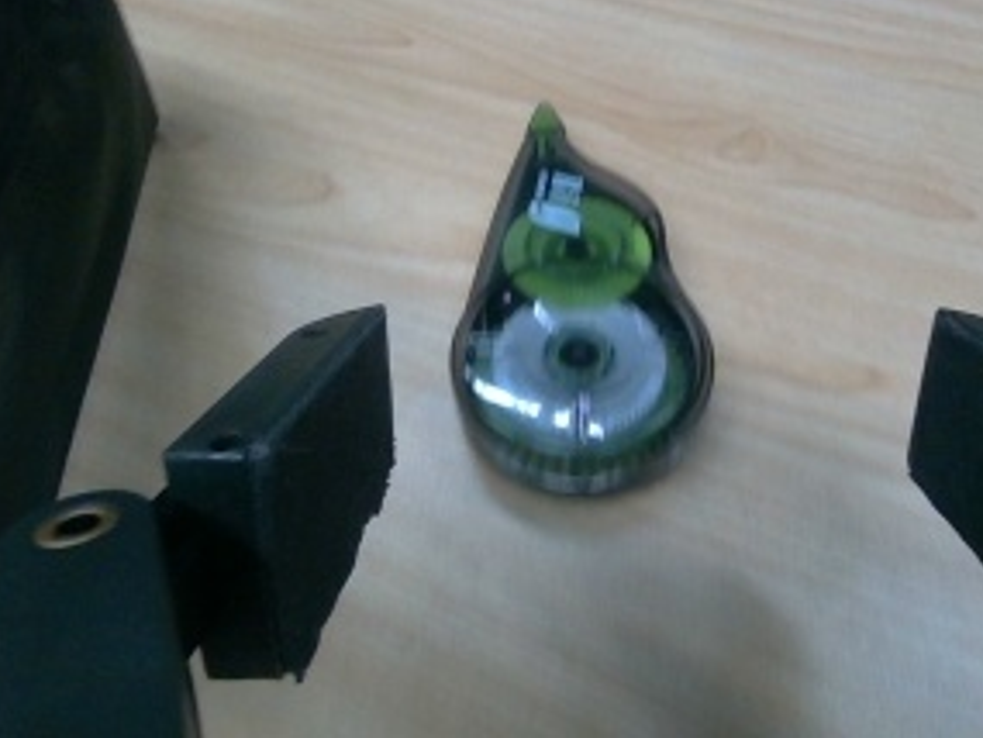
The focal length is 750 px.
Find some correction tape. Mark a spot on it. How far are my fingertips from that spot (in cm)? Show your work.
Where the fingertips would meet: at (637, 367), depth ≈ 11.2 cm
Correction tape: at (581, 343), depth ≈ 14.1 cm
Forward = object depth - fingertip depth = 14.1 - 11.2 = 2.9 cm
Right of the fingertips ≈ -0.8 cm
Down from the fingertips ≈ -0.3 cm
Distance = √(forward² + right² + down²) = √(2.9² + (-0.8)² + (-0.3)²) = 3.0 cm
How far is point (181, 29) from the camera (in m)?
0.23
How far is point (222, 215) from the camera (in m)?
0.18
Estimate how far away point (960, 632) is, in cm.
12.4
